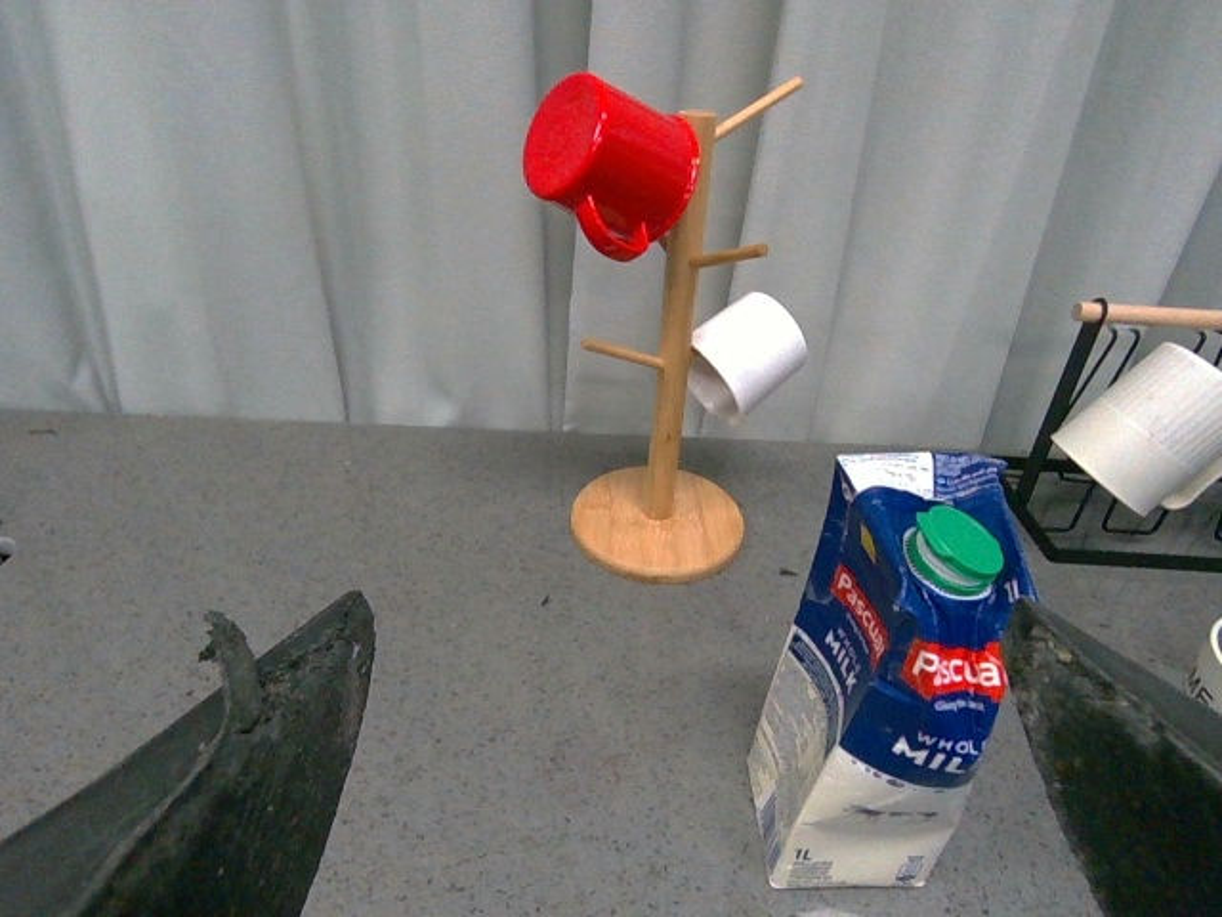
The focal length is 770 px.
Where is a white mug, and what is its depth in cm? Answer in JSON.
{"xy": [1148, 438], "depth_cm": 50.6}
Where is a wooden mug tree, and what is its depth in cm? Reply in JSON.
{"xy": [655, 524], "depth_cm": 56.6}
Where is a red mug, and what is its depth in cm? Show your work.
Position in the image: (617, 161)
Edges: (530, 129), (685, 206)
Size in pixels = √((685 - 530)² + (206 - 129)²) = 173 px
Actual size ≈ 9.2 cm
Depth = focal length · actual size / size in pixels = 770 · 9.2 / 173 = 40.9 cm
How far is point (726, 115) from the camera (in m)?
0.567
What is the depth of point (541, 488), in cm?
61.9
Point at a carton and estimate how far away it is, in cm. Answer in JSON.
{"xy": [888, 682], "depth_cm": 26.9}
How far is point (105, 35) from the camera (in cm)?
52.2
